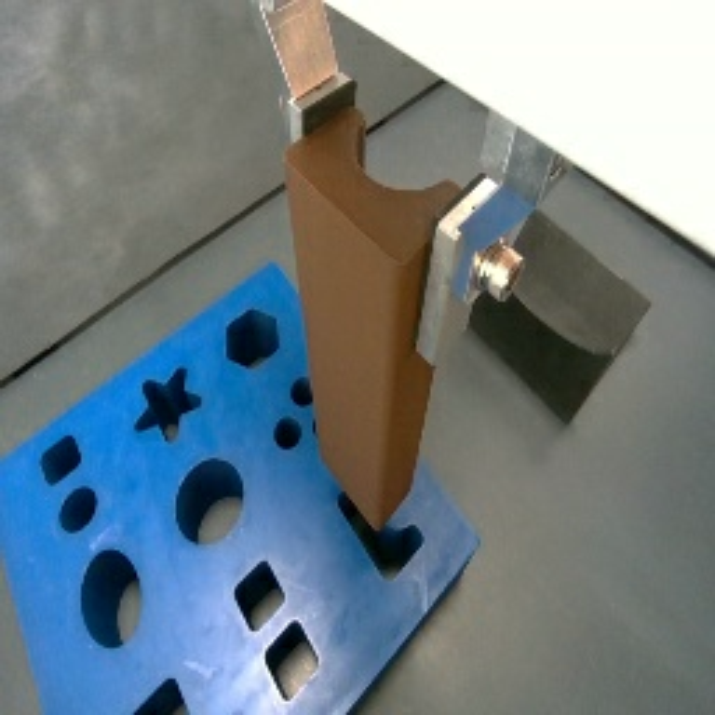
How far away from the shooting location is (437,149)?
1.680 feet

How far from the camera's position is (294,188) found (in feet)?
0.43

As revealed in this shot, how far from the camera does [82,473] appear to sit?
0.28 metres

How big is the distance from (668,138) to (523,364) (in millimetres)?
324

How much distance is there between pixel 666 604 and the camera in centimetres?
29.8

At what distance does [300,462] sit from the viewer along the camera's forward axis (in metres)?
0.29

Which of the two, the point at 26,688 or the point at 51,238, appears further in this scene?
the point at 51,238

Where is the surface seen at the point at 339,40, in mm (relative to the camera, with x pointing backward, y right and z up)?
(-488, -11, 270)

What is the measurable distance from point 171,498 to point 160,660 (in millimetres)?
70

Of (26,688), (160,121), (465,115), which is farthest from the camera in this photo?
(465,115)

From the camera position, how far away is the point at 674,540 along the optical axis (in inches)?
12.47

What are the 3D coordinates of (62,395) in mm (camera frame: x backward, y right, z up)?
(-367, -242, -22)

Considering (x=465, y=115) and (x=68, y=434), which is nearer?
(x=68, y=434)

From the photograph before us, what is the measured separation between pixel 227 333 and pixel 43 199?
19.3cm

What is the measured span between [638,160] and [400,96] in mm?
519

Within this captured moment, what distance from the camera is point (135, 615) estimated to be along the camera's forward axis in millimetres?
291

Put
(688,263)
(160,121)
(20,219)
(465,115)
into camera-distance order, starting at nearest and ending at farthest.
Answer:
(20,219), (160,121), (688,263), (465,115)

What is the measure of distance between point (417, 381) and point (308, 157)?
0.220 feet

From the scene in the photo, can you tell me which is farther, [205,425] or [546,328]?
[546,328]

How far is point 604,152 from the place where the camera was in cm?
6.8

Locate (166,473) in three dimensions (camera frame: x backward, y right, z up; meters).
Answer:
(-0.284, -0.119, -0.055)

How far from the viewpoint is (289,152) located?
0.432 ft

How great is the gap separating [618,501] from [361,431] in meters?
0.26
